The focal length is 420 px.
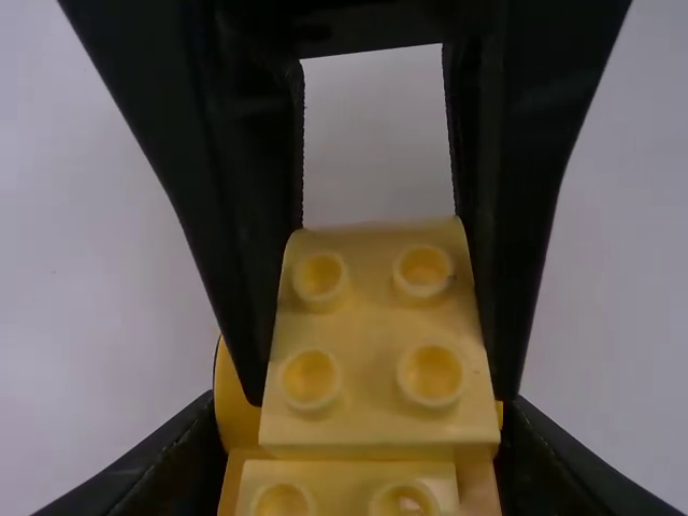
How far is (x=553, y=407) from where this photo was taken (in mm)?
104

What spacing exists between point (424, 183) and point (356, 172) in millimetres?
27

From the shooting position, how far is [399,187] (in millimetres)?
155

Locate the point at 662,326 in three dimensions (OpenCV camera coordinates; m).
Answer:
(0.085, 0.018, 0.115)

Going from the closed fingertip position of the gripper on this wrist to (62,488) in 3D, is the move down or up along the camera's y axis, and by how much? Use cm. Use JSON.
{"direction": "down", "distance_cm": 2.1}

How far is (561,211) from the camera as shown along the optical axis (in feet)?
0.470

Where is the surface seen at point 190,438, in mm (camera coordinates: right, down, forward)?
(-27, 29, 68)

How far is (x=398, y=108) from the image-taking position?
0.612ft

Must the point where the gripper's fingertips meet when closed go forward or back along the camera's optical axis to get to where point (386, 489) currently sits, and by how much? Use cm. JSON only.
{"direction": "back", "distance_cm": 3.9}

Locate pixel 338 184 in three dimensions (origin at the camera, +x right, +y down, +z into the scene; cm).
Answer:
(-0.6, -2.9, 15.9)

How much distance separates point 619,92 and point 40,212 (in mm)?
248

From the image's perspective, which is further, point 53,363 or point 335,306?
point 53,363

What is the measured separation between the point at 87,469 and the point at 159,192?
0.101 meters

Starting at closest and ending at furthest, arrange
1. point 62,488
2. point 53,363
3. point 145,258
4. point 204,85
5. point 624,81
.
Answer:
point 204,85, point 62,488, point 53,363, point 145,258, point 624,81

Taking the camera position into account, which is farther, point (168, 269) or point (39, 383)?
point (168, 269)

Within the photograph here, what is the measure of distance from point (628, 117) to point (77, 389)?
22.0 centimetres

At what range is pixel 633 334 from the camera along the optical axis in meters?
0.114

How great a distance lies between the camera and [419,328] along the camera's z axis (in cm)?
6.3

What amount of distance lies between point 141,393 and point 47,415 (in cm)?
2.6

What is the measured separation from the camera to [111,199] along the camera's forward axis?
16.6 cm

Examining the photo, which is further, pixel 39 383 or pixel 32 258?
pixel 32 258

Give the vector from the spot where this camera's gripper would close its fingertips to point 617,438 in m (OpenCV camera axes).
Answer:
(0.062, 0.007, 0.004)

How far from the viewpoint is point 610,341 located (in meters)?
0.113

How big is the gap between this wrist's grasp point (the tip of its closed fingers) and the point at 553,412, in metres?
0.050

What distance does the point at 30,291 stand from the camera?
14.1 cm

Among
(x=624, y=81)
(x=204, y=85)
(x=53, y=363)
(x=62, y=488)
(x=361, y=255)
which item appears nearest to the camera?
(x=204, y=85)

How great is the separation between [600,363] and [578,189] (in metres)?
0.067
